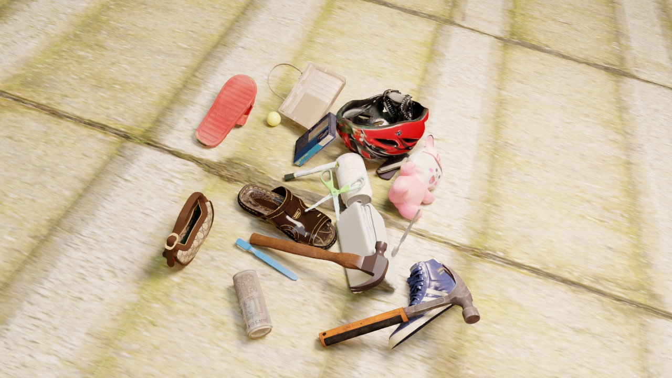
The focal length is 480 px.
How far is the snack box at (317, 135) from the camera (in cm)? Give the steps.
Opposite edges: (293, 158), (336, 121)
Physical size across the view ≈ 14.7 cm
Size in pixels = √((336 − 293)² + (158 − 121)²) = 57 px
Distance from the camera = focal length × physical size ÷ size in pixels = 480 × 14.7 ÷ 57 = 123.8 cm
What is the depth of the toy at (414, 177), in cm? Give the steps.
Opposite edges: (431, 135), (407, 219)
Physical size across the view ≈ 22.5 cm
Size in pixels = √((431 − 407)² + (219 − 135)²) = 87 px
Distance from the camera = focal length × physical size ÷ size in pixels = 480 × 22.5 ÷ 87 = 124.1 cm
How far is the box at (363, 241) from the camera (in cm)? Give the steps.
Opposite edges: (369, 203), (388, 287)
Physical size across the view ≈ 20.1 cm
Size in pixels = √((388 − 369)² + (287 − 203)²) = 86 px
Distance from the camera = focal length × physical size ÷ size in pixels = 480 × 20.1 ÷ 86 = 112.2 cm
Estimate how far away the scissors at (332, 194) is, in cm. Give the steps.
Opposite edges: (356, 177), (337, 221)
Physical size across the view ≈ 11.2 cm
Size in pixels = √((356 − 337)² + (221 − 177)²) = 48 px
Distance from the camera = focal length × physical size ÷ size in pixels = 480 × 11.2 ÷ 48 = 112.0 cm
